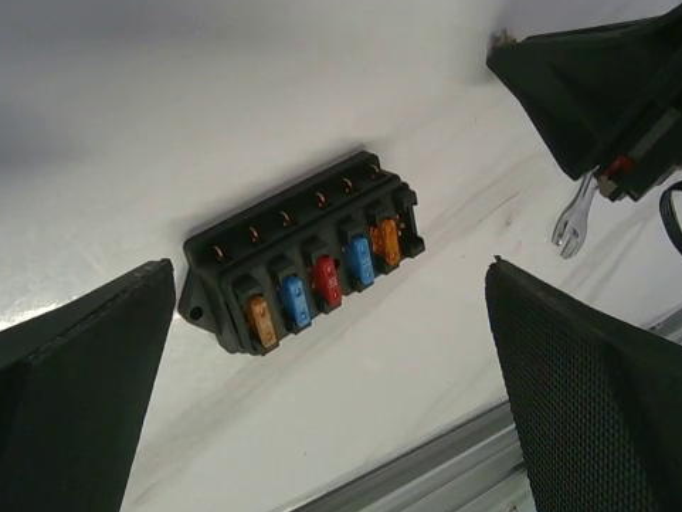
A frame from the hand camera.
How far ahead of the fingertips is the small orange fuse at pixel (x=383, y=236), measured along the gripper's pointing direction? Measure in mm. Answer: 50
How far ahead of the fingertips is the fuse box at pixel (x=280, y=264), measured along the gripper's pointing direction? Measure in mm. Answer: 29
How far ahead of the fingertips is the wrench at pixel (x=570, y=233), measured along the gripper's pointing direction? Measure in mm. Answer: 142
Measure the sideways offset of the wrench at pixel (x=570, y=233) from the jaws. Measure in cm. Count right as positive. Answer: 17.1
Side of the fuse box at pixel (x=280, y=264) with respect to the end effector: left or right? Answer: left
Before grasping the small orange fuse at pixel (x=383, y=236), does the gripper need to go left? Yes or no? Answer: No.
